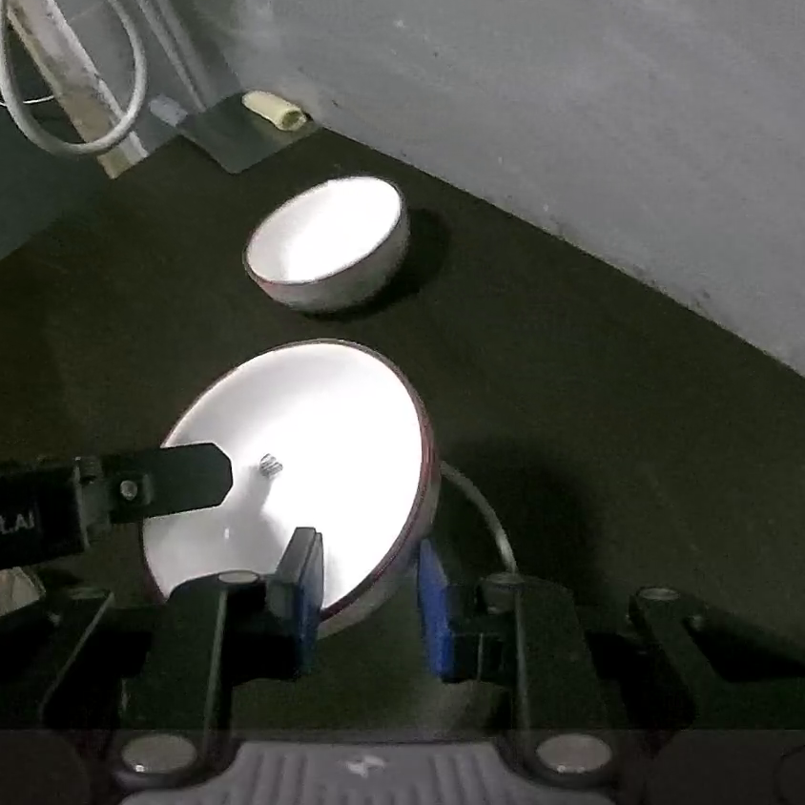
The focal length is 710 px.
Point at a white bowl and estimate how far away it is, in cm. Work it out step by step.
Position in the image: (335, 241)
Opposite edges: (253, 278), (406, 217)
Apparent size = sqrt((406 - 253)^2 + (278 - 217)^2) = 165 px
Real size: about 8.3 cm
Distance from the camera = focal length * real size / apparent size = 710 * 8.3 / 165 = 35.7 cm
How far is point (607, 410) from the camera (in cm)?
26.3
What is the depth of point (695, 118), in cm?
22.2
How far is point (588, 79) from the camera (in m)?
0.258
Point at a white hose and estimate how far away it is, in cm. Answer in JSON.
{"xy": [16, 109], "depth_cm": 66.3}
